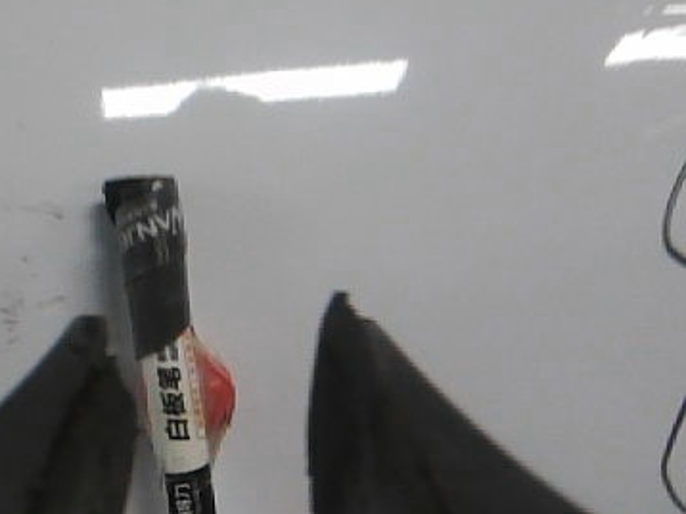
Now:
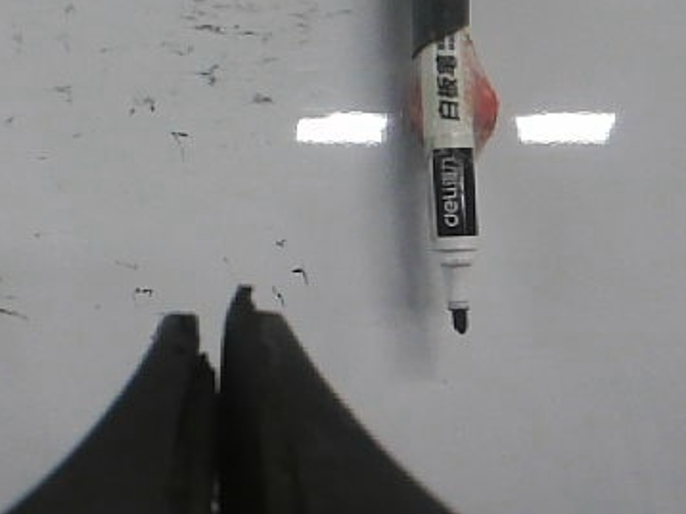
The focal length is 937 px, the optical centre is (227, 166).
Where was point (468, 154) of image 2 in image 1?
[203, 474]
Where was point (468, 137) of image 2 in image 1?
[202, 453]
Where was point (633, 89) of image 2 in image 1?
hidden
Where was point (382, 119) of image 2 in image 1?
hidden
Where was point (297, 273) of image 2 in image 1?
out of view
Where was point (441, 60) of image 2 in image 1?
[164, 373]
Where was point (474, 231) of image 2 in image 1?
out of view
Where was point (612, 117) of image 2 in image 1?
hidden
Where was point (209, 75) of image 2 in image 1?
out of view
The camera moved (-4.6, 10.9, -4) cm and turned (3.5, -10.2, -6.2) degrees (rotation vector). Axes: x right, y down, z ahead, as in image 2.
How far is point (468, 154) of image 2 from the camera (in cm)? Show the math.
In image 1: (203, 474)
Lens distortion: small
Corrected for the turn = (203, 474) rotated by (-3.5, 10.2, 6.2) degrees = (334, 546)
Disparity in y = 546 - 154 = 392 px
Pixels from centre = 546 - 166 = 380 px
Depth = (focal length * move down - pixels from centre * move ahead) / disparity = (937 * 10.9 - 380 * (-4)) / 392 = (10213.3 - (-1520)) / 392 = 11733.3 / 392 = 29.9 cm
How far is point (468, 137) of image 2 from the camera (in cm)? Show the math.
In image 1: (202, 453)
Lens distortion: small
Corrected for the turn = (202, 453) rotated by (-3.5, 10.2, 6.2) degrees = (336, 524)
Disparity in y = 524 - 137 = 387 px
Pixels from centre = 524 - 166 = 358 px
Depth = (focal length * move down - pixels from centre * move ahead) / disparity = (937 * 10.9 - 358 * (-4)) / 387 = (10213.3 - (-1432)) / 387 = 11645.3 / 387 = 30.1 cm
